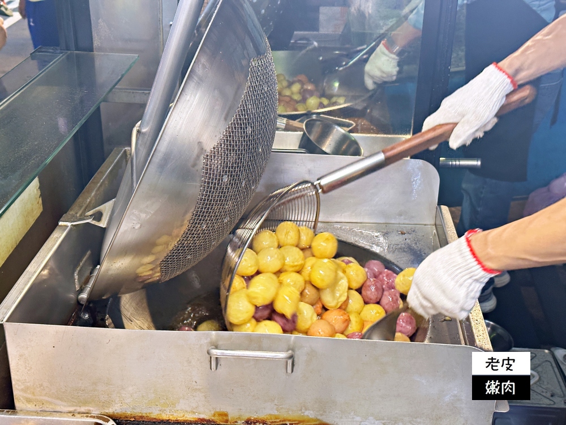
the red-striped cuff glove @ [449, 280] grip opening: 8.6 cm
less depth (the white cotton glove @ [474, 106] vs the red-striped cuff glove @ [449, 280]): the red-striped cuff glove
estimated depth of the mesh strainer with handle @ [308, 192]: 112.3 cm
